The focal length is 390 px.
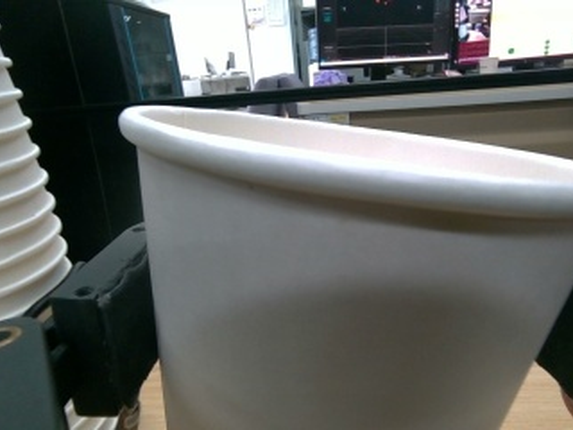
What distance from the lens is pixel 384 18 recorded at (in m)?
1.660

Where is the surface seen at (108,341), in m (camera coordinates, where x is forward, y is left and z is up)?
(0.064, 0.028, -0.020)

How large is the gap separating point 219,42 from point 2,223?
4.808 m

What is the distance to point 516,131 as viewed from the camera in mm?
1427

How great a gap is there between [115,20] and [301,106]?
70.2cm

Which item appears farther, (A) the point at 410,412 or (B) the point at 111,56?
(B) the point at 111,56

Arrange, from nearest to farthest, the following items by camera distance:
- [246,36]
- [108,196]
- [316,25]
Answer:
[108,196] → [316,25] → [246,36]

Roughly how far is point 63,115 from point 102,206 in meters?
0.327

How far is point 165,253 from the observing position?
6.2 centimetres

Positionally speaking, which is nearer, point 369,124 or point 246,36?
point 369,124

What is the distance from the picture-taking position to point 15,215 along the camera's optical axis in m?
0.187

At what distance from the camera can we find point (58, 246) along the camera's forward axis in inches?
8.44

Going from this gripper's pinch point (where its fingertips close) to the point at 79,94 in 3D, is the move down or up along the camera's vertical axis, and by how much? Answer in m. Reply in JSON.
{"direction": "up", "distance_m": 0.391}

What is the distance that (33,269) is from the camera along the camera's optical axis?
19.8 centimetres

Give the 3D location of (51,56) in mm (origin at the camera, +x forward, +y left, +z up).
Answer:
(1217, 718, 485)

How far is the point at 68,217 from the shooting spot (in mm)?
1406

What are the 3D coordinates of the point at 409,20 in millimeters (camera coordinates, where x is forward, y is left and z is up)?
(1668, -537, 849)

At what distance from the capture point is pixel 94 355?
63mm

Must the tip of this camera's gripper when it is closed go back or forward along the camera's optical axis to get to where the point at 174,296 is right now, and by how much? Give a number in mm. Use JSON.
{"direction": "back", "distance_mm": 48}

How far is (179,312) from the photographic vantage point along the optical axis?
0.064m

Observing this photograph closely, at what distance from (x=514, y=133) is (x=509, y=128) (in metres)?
0.031

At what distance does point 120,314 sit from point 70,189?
1.491 metres

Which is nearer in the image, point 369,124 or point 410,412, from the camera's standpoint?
point 410,412

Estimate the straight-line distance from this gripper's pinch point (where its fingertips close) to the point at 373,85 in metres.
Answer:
1.063

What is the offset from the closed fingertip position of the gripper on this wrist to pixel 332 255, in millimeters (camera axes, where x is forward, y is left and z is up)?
(-65, 9, 2)

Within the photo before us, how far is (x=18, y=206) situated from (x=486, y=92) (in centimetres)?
149.6

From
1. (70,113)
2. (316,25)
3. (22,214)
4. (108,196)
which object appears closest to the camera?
(22,214)
